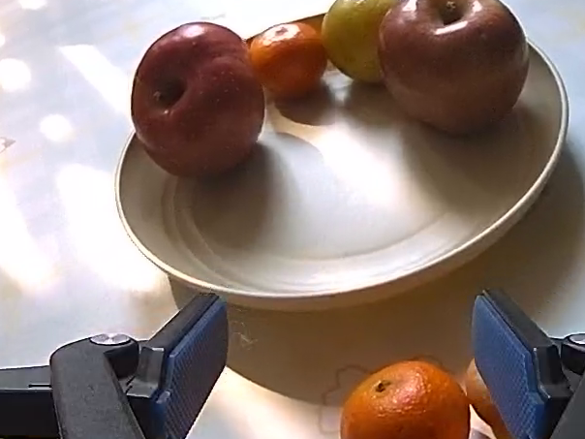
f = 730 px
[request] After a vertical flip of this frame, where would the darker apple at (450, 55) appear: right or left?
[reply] Right
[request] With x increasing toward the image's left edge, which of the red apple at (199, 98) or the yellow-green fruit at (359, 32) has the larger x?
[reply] The red apple
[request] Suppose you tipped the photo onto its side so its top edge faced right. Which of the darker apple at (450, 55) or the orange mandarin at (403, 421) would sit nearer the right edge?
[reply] The darker apple
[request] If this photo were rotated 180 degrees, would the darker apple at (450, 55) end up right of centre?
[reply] No
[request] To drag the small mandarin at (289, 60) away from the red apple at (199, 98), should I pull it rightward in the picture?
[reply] Yes
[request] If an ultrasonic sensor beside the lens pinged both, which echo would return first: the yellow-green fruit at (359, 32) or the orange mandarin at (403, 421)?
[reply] The orange mandarin
